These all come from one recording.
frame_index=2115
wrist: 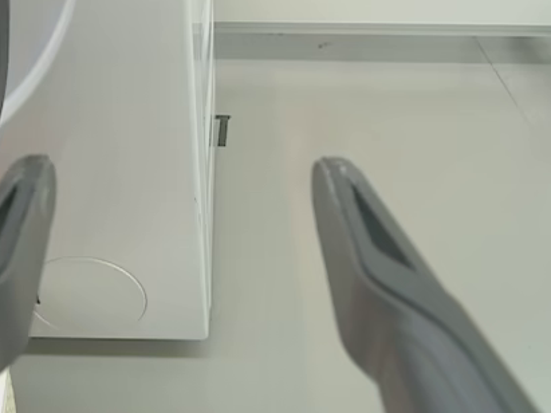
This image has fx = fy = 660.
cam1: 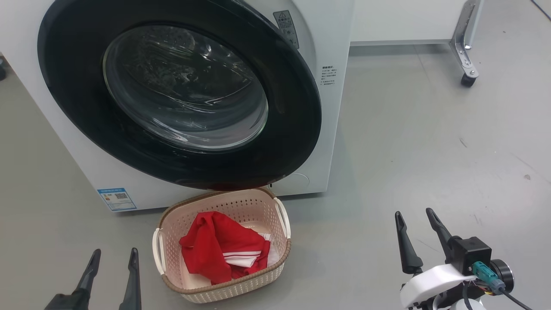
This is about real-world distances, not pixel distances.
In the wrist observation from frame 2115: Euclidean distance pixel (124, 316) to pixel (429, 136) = 55.4 centimeters
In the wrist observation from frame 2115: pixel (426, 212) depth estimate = 84.6 centimeters
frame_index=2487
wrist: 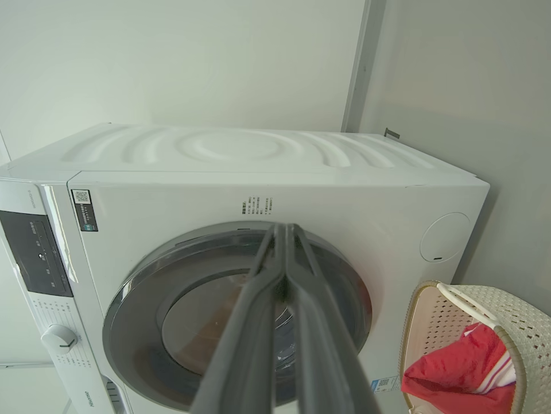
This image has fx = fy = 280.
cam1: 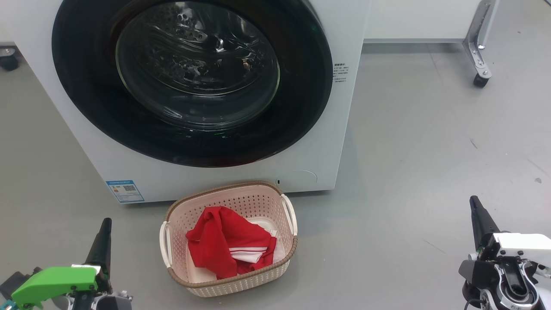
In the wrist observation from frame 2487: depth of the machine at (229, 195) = 41.8 centimeters
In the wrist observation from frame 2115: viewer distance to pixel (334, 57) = 115.0 centimeters
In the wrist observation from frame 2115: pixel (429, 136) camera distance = 97.3 centimeters
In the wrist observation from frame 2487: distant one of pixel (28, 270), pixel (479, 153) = Pixel (479, 153)
